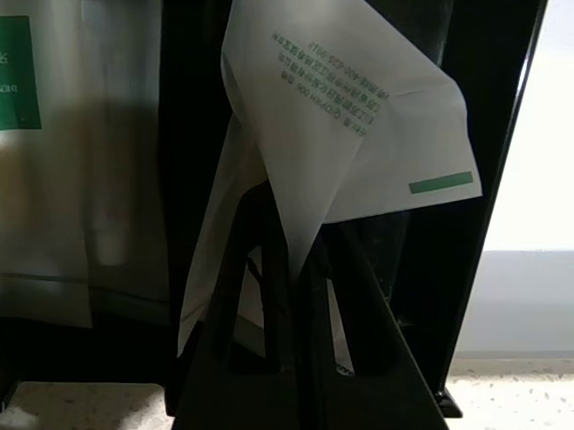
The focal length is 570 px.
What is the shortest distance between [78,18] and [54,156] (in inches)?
1.42

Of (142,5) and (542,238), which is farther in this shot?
(542,238)

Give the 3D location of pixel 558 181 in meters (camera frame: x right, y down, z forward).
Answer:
(0.163, -0.020, 0.354)

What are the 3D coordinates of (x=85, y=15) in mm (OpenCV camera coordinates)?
(-51, -50, 138)

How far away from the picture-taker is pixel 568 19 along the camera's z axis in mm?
329

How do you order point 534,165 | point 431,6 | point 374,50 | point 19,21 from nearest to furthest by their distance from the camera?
point 374,50 < point 19,21 < point 431,6 < point 534,165

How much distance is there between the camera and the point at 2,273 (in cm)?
15.7

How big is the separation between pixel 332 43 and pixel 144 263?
92 mm

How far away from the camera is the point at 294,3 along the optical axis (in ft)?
0.345

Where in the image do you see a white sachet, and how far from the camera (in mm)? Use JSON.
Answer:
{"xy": [332, 104], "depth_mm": 103}

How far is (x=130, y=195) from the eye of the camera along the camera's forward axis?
6.20 inches

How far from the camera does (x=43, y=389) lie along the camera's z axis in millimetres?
201

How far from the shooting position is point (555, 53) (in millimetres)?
332

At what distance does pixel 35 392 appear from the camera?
200mm

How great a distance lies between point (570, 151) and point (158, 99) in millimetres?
284

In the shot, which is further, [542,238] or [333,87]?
[542,238]

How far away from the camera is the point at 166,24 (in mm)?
145
